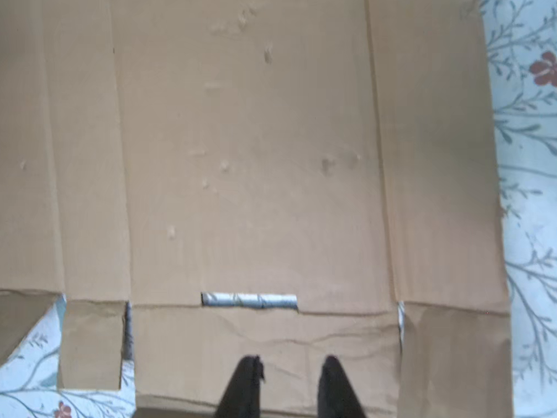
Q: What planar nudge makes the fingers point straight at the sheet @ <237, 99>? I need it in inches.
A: Approximately 1.0 inches to the left and 1.0 inches up.
